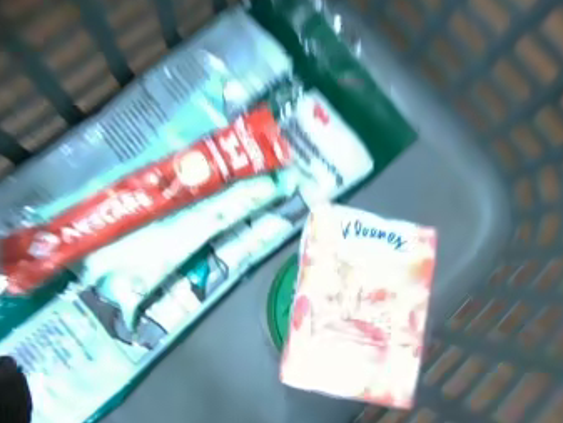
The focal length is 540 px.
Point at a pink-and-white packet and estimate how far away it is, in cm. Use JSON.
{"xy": [368, 253], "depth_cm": 22.1}
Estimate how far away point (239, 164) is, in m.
0.286
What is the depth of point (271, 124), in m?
0.297
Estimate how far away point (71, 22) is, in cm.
24.3
